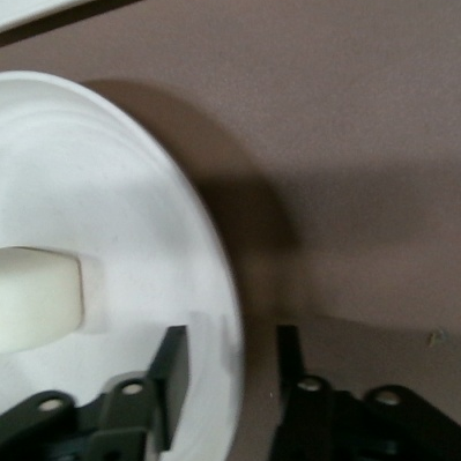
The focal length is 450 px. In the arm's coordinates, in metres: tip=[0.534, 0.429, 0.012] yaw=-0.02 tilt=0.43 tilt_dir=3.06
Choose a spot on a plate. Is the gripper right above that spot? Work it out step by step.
Plate: at (24, 160)
Spot straight below the gripper: (235, 346)
Error right in the image: about -0.100 m
Error up in the image: about 0.070 m
Image right, in the arm's axes = (cos(yaw), sin(yaw)) = (cos(-0.02), sin(-0.02)) = (1.000, -0.020)
Image up, in the arm's axes = (-sin(yaw), cos(yaw)) = (0.020, 1.000)
Move = error right * image right + error up * image up = -0.100 * (1.000, -0.020) + 0.070 * (0.020, 1.000) = (-0.099, 0.072) m
Target = tip + move = (0.534, 0.429) + (-0.099, 0.072) = (0.435, 0.501) m
Length of the move = sqrt((-0.099)^2 + 0.072^2) = 0.122 m
Lined up (within 0.02 m)? 0.122 >= 0.02, so no
